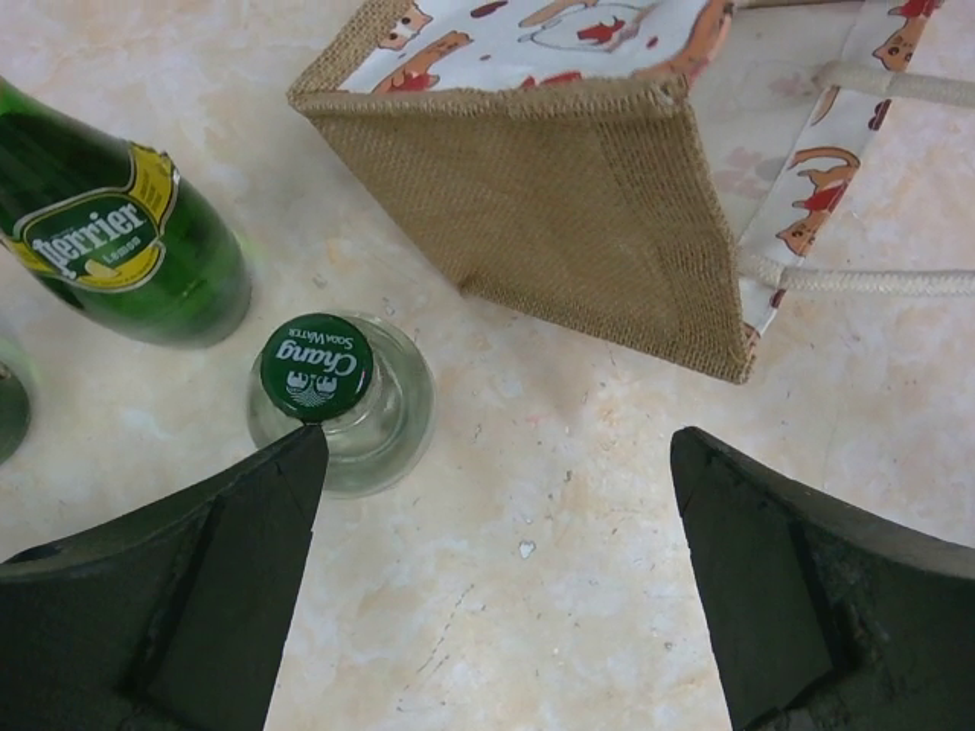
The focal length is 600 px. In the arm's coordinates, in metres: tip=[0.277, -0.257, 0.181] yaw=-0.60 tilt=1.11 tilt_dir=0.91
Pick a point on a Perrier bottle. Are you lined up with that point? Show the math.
Perrier bottle: pixel (102, 220)
Going straight down, the gripper lands at: (463, 476)
Gap right in the picture ≈ -0.121 m
Gap up in the picture ≈ 0.070 m
Picture right, in the arm's axes = (cos(yaw), sin(yaw)) = (cos(-0.60), sin(-0.60)) = (0.825, -0.565)
Picture up, in the arm's axes = (-sin(yaw), cos(yaw)) = (0.565, 0.825)
Move = gap right × picture right + gap up × picture up = -0.121 × (0.825, -0.565) + 0.070 × (0.565, 0.825) = (-0.060, 0.126) m
New position = tip + move = (0.277, -0.257) + (-0.060, 0.126) = (0.217, -0.131) m
Distance to move = √((-0.060)² + 0.126²) = 0.140 m
Lined up (within 0.02 m)? 0.140 ≥ 0.02, so no
